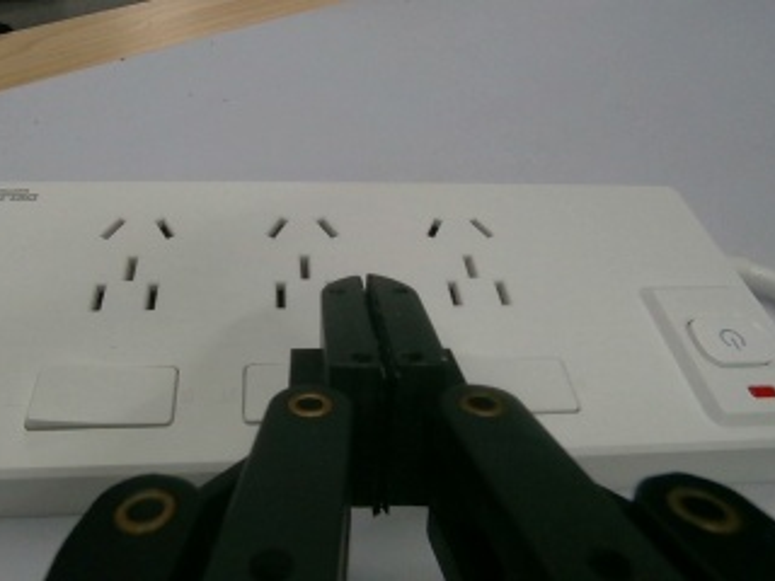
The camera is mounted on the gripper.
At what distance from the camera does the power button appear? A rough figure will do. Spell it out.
thirteen centimetres
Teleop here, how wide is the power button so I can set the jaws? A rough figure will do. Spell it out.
two centimetres
